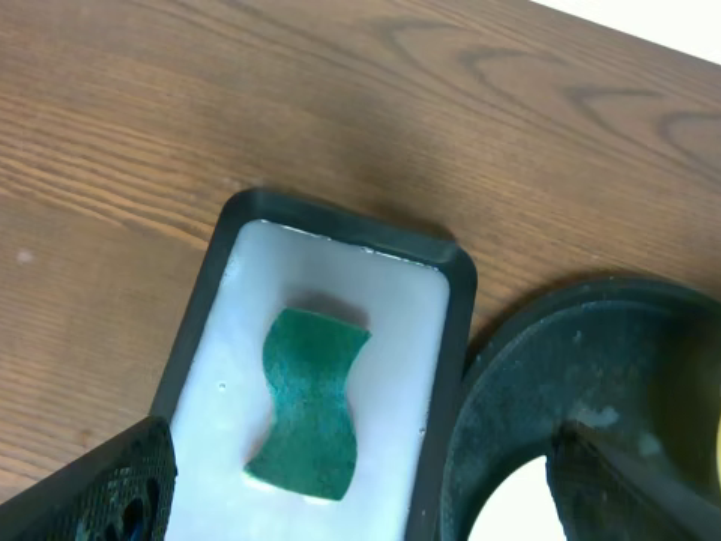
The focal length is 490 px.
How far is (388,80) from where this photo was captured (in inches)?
17.25

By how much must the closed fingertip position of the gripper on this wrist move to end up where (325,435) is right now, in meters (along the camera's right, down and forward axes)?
(-0.022, 0.071, 0.217)

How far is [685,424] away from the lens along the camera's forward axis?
1.253 ft

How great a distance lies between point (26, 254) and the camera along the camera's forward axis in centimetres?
34.5

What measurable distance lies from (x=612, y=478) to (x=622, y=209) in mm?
422

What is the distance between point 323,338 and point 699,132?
0.430m

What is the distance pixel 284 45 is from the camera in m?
0.432

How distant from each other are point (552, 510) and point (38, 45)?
53.2 cm

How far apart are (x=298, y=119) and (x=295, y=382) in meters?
0.221

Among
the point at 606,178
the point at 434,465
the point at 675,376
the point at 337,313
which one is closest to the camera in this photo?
the point at 434,465

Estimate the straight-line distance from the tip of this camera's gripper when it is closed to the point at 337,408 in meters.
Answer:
0.234

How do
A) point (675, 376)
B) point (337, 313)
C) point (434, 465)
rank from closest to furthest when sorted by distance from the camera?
point (434, 465)
point (337, 313)
point (675, 376)

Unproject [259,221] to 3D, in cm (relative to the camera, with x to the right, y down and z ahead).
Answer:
(-7.7, -3.7, 37.3)

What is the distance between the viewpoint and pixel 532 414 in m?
0.365

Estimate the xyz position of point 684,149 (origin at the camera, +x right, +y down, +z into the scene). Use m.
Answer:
(0.314, -0.117, 0.468)

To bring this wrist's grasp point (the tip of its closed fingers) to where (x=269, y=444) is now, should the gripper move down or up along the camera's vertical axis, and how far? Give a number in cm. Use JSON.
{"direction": "down", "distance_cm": 7.5}

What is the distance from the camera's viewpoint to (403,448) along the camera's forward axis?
13.52 inches

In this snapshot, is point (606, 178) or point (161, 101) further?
point (606, 178)

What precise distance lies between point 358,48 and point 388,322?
0.253m

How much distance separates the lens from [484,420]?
35.8 centimetres

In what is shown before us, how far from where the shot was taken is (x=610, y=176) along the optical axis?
0.445 metres

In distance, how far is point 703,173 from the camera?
0.463 meters

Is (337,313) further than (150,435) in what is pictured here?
Yes

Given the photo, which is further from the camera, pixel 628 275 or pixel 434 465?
pixel 628 275

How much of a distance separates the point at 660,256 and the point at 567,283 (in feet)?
0.323

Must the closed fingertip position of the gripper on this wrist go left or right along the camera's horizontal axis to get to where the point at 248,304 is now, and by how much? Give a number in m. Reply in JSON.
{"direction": "left", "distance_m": 0.081}

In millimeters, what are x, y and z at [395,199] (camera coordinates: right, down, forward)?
(29, -59, 405)
